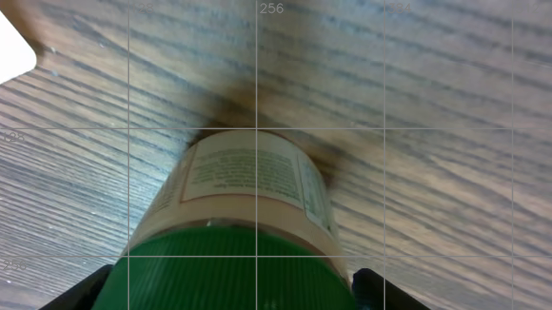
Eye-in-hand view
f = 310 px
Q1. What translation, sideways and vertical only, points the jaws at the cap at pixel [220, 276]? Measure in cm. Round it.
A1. left 0 centimetres, then up 3 centimetres

